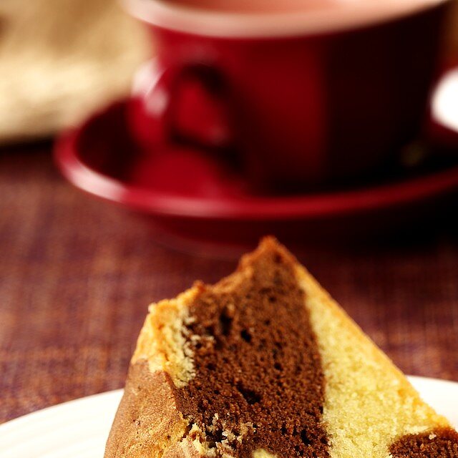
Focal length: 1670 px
I need the width of the cup handle.
approx. 1.2 in
How far away does the cup handle sit from the point where this was shot?
approx. 20.1 in
How far away does the red saucer sit from the point where this was shot?
approx. 19.4 in
I'm wondering how far the red saucer seen at (x=330, y=214) is from the cup handle seen at (x=179, y=105).
approx. 2.4 in
